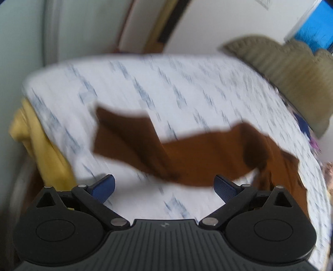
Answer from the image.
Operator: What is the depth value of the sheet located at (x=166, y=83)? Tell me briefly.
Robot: Approximately 0.262 meters.
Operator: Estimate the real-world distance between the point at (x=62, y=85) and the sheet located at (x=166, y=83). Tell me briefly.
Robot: Straight line: 0.170 meters.
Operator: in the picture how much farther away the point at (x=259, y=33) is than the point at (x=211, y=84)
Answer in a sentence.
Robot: It's 0.456 meters deeper.
